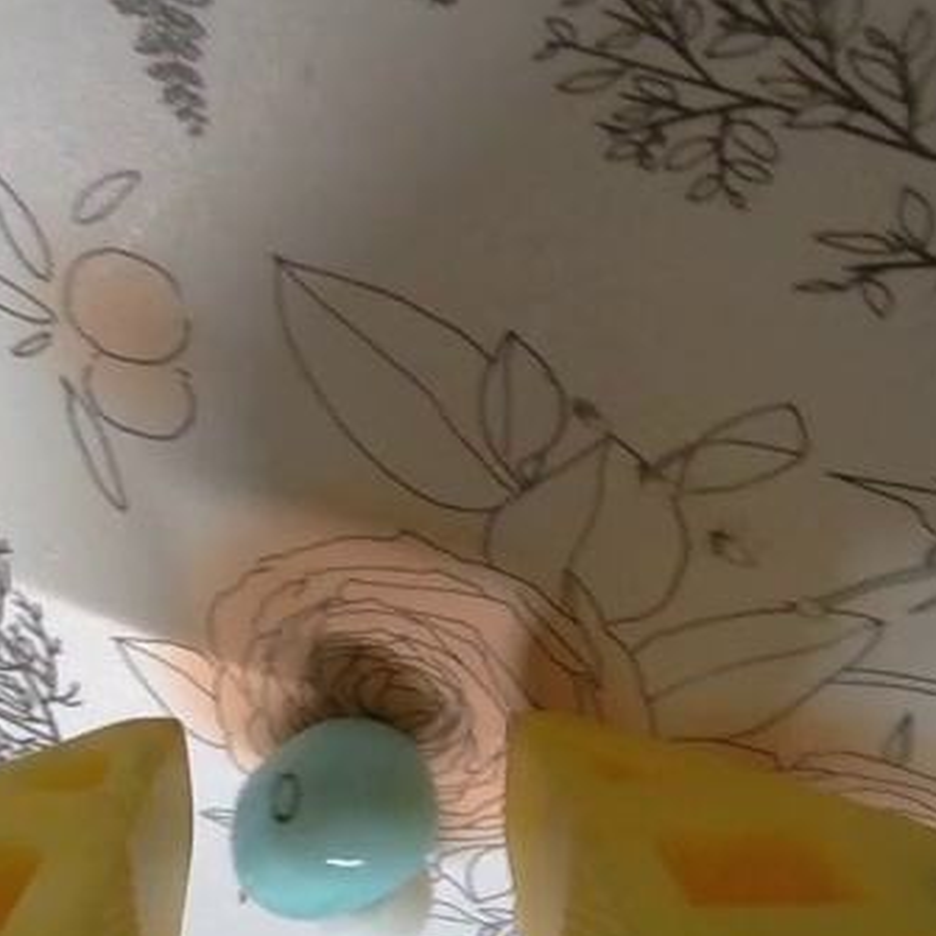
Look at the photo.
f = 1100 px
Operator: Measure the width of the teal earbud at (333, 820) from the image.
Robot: 1.8 cm
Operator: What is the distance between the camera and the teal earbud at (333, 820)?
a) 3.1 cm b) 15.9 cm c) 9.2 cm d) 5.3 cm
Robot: c)
